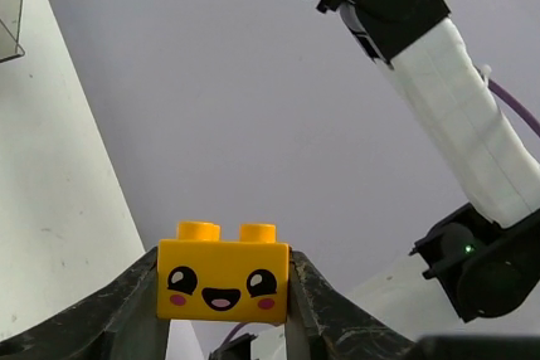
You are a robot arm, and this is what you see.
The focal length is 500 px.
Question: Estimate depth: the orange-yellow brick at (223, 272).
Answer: 122mm

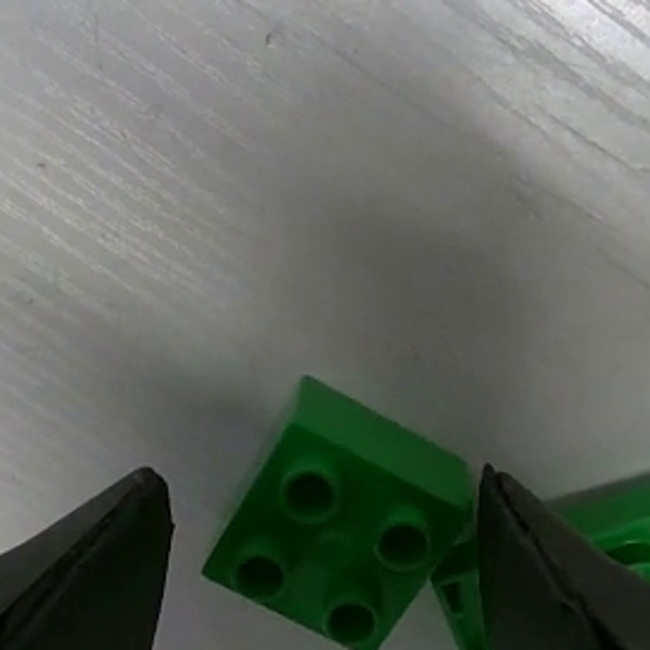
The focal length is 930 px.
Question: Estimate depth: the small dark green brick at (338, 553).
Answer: 144mm

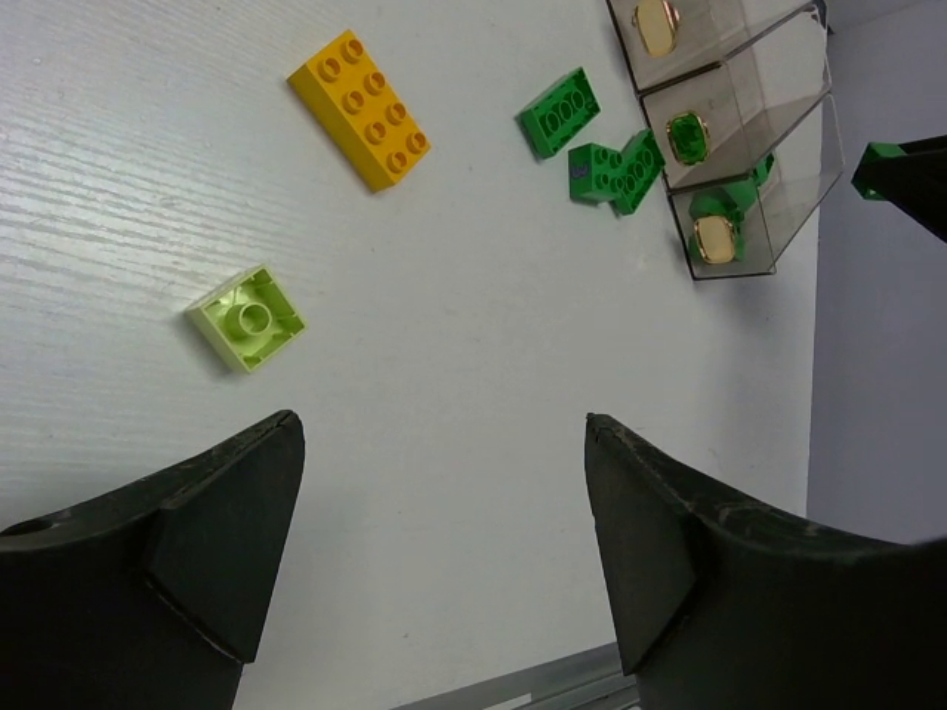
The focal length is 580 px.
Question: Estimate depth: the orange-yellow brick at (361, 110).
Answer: 261mm

